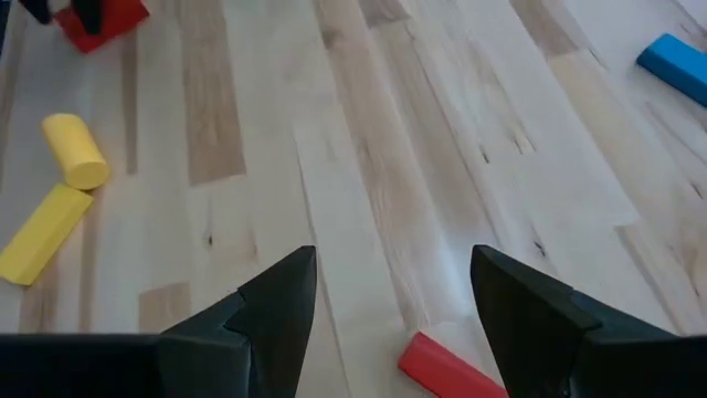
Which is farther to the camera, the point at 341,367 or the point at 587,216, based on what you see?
the point at 587,216

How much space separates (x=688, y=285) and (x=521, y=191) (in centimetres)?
11.2

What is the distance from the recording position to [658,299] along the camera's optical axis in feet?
0.724

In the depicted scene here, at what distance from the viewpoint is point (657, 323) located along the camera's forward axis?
0.708 ft

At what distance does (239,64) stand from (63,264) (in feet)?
0.705

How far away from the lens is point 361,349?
226 mm

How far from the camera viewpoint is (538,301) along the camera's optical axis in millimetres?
71

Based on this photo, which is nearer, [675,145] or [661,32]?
[675,145]

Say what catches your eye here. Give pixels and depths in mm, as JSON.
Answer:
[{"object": "single red block", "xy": [449, 365], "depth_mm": 206}]

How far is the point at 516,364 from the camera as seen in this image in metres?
0.080

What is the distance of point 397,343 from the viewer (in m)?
0.225

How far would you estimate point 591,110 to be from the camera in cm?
27.7

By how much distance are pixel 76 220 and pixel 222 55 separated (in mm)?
186

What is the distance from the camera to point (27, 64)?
1.158 ft

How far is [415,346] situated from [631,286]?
14.3cm

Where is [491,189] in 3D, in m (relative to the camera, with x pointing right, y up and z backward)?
(0.097, 0.008, -0.259)

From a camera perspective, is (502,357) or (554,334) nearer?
(554,334)

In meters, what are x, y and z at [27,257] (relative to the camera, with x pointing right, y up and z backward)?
(-0.237, -0.040, -0.255)
